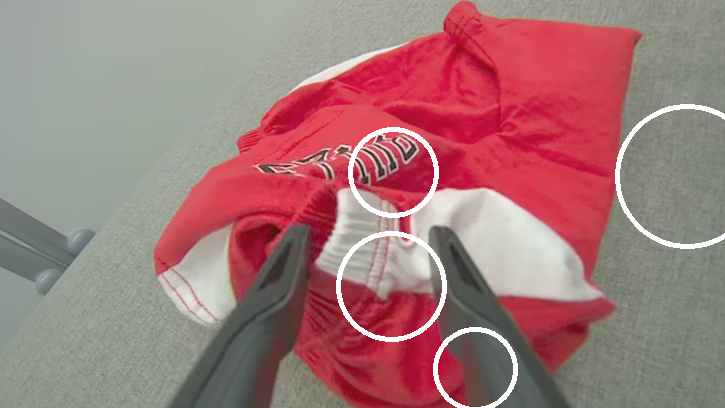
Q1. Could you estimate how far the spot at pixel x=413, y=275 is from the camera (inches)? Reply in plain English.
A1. 4.3 inches.

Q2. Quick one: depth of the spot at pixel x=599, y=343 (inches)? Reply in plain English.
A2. 5.8 inches or so.

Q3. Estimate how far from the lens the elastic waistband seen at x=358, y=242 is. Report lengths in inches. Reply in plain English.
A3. The elastic waistband seen at x=358, y=242 sits about 4.2 inches away.

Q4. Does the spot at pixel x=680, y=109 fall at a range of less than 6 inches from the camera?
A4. no

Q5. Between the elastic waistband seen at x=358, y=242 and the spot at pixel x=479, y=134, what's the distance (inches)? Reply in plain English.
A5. Just about 4.9 inches.

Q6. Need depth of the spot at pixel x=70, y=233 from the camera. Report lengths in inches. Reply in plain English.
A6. The spot at pixel x=70, y=233 sits about 22.6 inches away.

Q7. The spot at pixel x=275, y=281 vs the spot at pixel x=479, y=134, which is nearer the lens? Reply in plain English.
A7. The spot at pixel x=275, y=281 is closer to the camera.

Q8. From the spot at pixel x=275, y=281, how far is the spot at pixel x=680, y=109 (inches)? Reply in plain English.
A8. It comes to 8.6 inches.

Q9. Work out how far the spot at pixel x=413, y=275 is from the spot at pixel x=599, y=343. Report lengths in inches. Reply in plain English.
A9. I get 3.6 inches.

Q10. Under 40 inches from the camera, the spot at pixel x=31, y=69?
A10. yes

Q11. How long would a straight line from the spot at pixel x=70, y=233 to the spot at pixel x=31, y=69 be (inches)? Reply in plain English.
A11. Somewhere around 9.2 inches.

